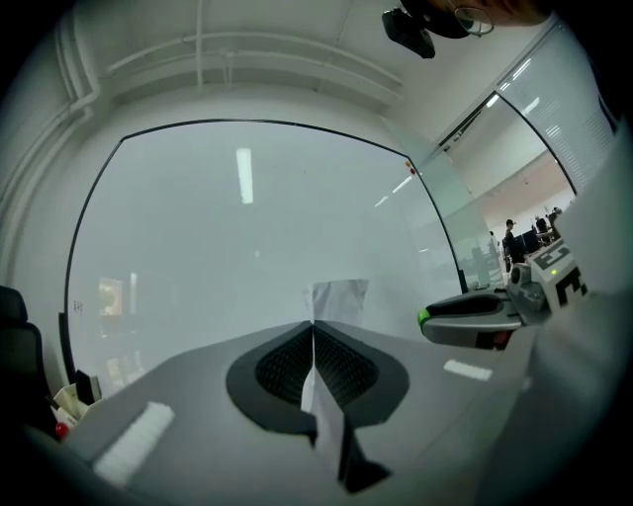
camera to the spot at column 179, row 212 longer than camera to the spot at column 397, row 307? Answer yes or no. No
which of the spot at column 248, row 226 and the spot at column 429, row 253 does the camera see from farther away The spot at column 429, row 253
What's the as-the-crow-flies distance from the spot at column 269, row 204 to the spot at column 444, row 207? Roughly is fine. 0.92 meters
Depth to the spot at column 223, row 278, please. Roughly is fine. 0.22 meters
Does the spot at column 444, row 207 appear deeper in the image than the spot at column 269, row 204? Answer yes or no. Yes
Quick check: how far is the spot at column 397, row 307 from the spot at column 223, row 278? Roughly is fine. 0.36 meters
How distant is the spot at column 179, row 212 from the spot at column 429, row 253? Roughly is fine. 0.65 meters
